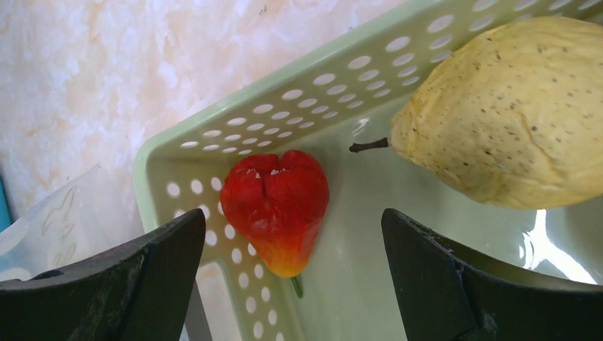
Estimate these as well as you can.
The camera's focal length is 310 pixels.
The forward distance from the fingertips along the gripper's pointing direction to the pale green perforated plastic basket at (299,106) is 3.8cm.
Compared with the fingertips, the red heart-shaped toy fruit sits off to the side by 0.8cm to the left.
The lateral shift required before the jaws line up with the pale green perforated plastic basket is 0.3cm to the right.
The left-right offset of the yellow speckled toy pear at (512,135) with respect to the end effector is 7.2cm to the right.
